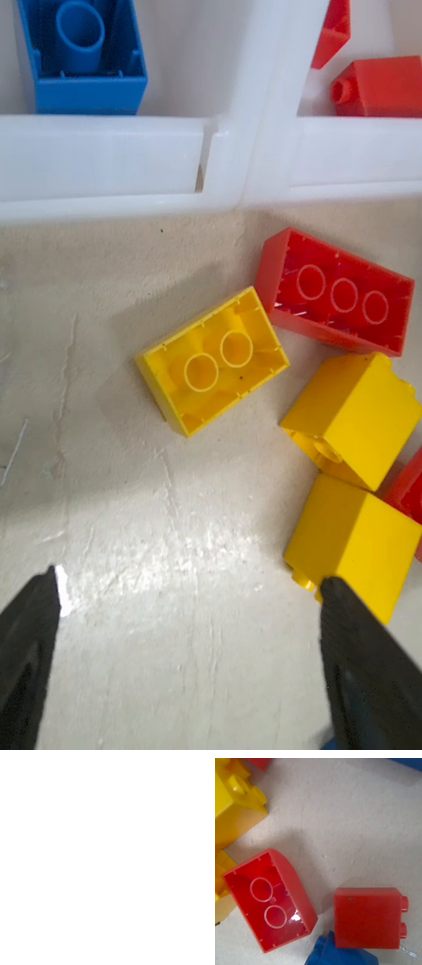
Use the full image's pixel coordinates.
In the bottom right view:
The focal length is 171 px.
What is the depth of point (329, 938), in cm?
10.9
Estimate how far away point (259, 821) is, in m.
0.11
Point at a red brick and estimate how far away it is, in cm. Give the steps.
Location: (366, 917)
Endpoints: (334, 918), (401, 918)
Size in pixels = 401 - 334 = 67 px
Physical size: about 3.9 cm
Depth = focal length * physical size / size in pixels = 171 * 3.9 / 67 = 10.0 cm
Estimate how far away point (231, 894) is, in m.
0.10
